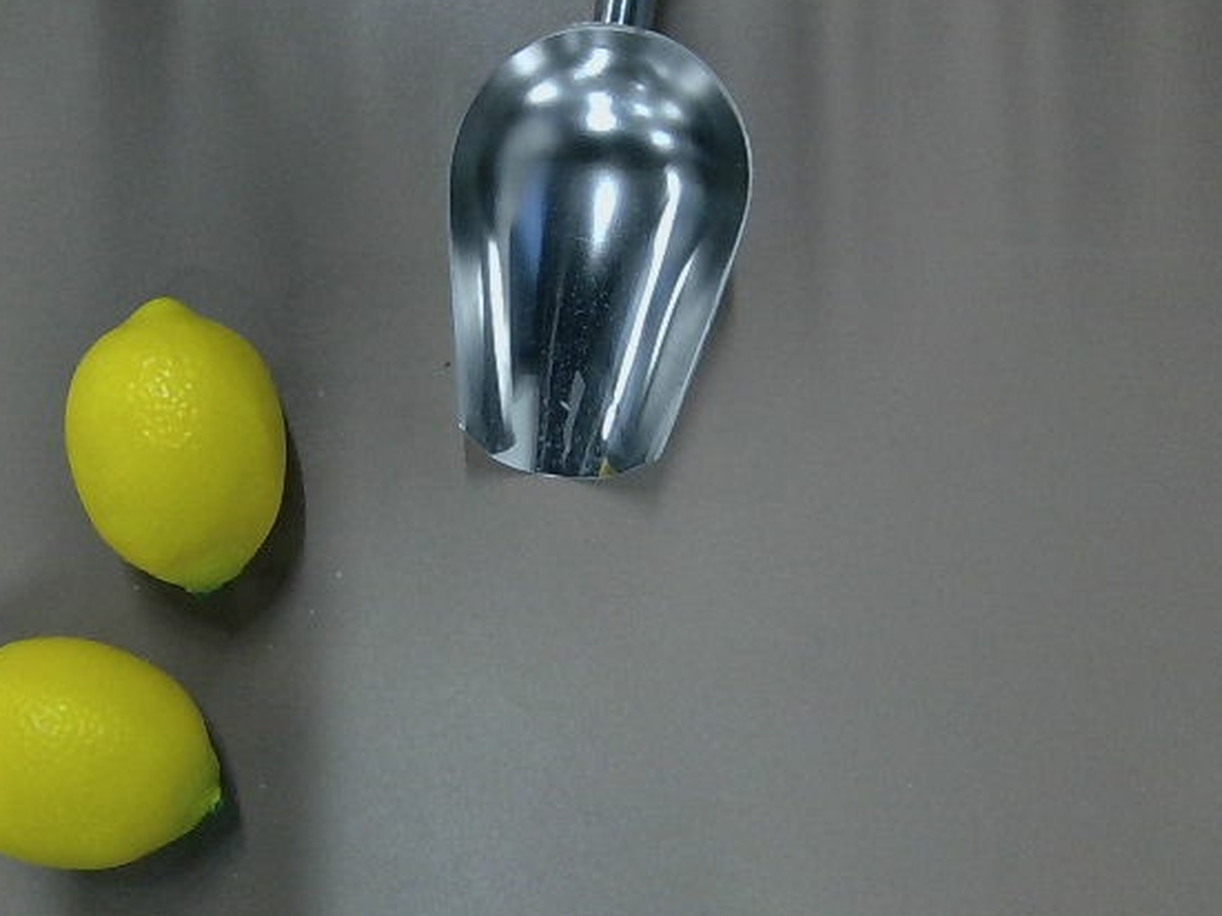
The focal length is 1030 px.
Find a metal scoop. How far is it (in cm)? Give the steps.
Location: (599, 167)
Edge pixels: (451, 188), (748, 188)
Apparent size = 748 - 451 = 297 px
True size ~ 9.7 cm
Depth = focal length * true size / apparent size = 1030 * 9.7 / 297 = 33.6 cm
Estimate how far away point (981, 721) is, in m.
0.378
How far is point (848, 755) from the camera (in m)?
0.376
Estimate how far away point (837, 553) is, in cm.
37.5
